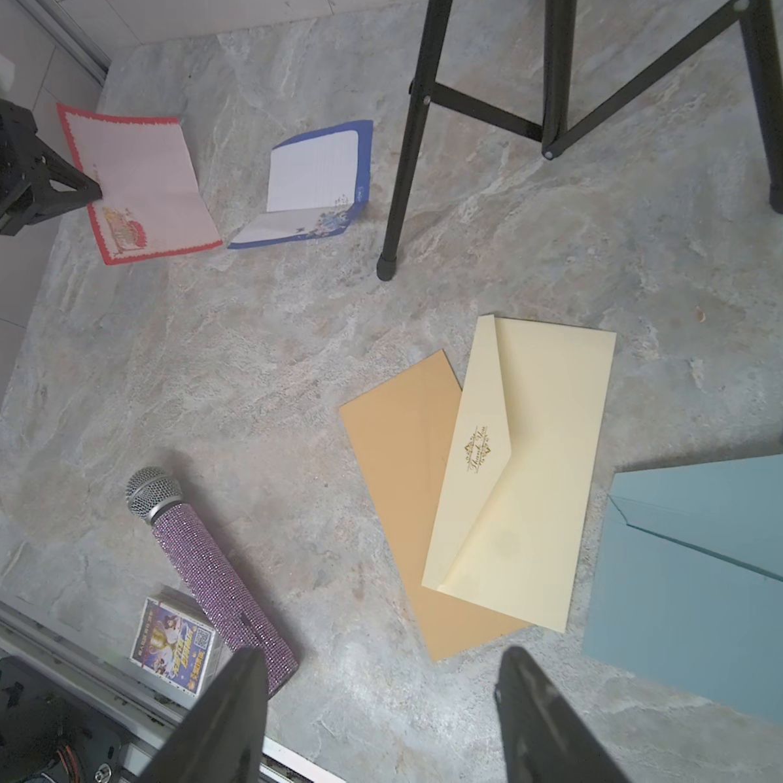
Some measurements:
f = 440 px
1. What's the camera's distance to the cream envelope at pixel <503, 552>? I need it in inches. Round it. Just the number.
14
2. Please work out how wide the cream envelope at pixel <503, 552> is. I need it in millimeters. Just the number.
112
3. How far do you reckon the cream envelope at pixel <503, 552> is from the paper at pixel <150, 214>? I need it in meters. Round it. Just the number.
0.49
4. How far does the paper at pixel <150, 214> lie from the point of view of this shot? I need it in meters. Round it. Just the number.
0.49
